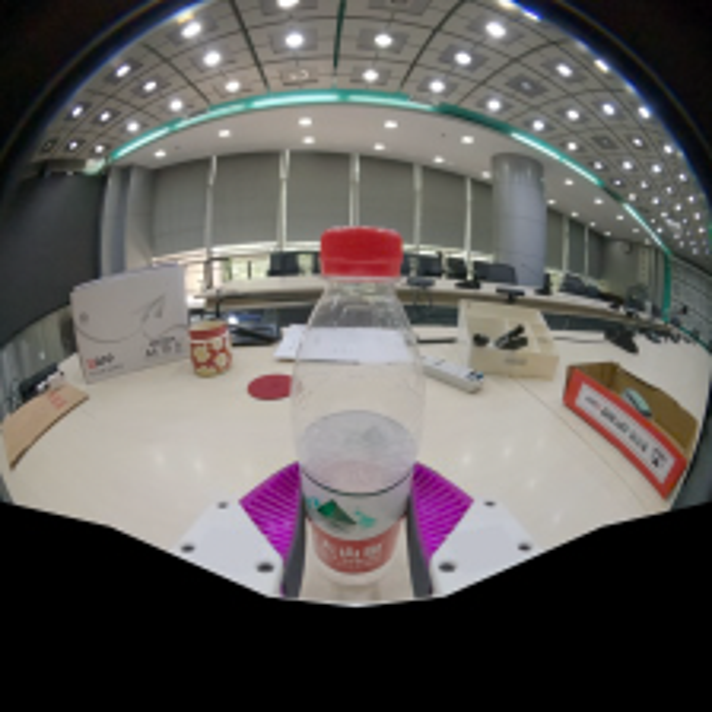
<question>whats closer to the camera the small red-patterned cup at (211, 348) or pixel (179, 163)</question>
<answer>The small red-patterned cup at (211, 348)</answer>
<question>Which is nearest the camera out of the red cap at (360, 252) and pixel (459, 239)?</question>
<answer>The red cap at (360, 252)</answer>
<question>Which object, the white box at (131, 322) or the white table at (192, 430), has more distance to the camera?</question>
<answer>The white box</answer>
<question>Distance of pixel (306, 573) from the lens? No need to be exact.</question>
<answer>~163 millimetres</answer>
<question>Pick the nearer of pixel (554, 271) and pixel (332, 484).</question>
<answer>Pixel (332, 484)</answer>
